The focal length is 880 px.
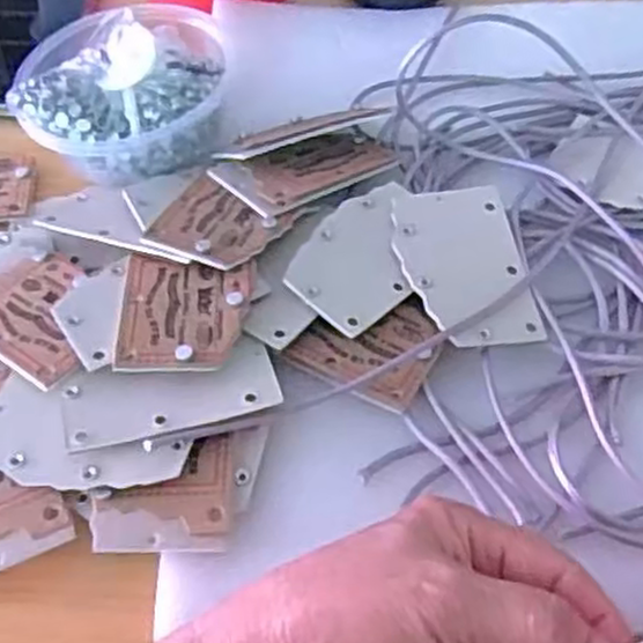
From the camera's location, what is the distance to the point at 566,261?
0.402m

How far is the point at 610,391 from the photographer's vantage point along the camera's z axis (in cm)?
36.9

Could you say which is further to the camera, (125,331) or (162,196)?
(162,196)

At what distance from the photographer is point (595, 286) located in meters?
0.396

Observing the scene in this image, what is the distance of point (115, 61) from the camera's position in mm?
415

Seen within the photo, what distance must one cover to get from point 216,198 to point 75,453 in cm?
13.9

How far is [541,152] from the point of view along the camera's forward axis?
0.450 meters

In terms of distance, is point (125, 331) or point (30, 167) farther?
point (30, 167)

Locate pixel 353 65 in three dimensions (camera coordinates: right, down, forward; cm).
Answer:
(1.8, -14.9, 50.5)

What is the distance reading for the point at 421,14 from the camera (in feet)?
1.757

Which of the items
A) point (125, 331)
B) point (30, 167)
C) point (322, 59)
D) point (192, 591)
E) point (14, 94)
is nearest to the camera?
point (192, 591)

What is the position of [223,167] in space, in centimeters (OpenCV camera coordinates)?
(-4.8, -7.6, 42.9)

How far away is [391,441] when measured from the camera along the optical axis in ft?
1.174

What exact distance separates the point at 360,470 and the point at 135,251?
139 millimetres

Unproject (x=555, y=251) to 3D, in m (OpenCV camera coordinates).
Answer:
(0.108, -0.032, 0.404)

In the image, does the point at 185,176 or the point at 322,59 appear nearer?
the point at 185,176

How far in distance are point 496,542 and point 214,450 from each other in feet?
0.405

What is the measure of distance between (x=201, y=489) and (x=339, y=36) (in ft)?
0.996

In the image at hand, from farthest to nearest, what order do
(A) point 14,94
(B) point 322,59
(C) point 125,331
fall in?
(B) point 322,59
(A) point 14,94
(C) point 125,331

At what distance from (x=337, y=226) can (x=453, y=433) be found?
11.1cm

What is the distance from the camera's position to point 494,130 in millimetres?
448

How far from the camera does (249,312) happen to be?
0.376 meters

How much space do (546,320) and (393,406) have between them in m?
0.079
